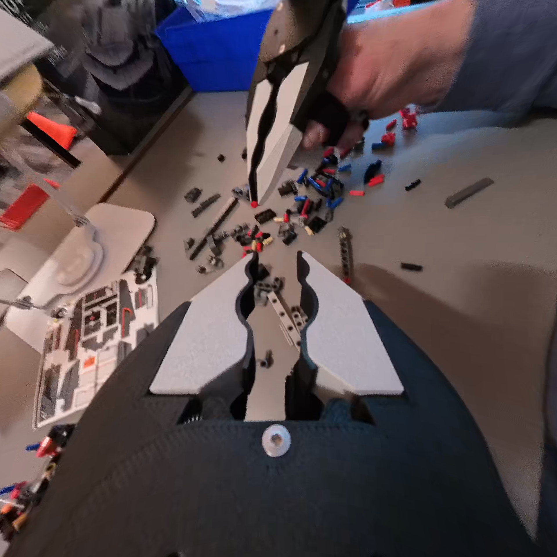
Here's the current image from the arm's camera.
pixel (414, 48) further than 100 millimeters from cam
Answer in JSON. Answer: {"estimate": true}
What depth would a depth sensor at the camera report for pixel (88, 149)? (in mm) Answer in JSON. Answer: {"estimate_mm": 2371}
Give the range difference of pixel (419, 174) relative to pixel (121, 535). (in mm) Answer in JSON. Answer: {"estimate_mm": 217}
